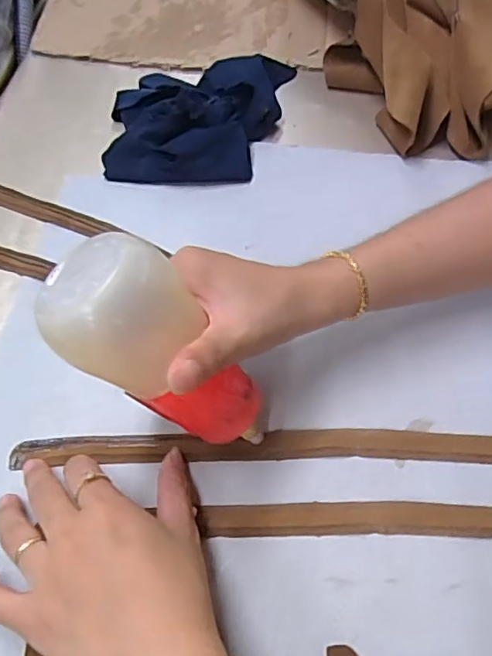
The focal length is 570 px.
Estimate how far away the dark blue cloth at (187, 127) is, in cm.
50.8
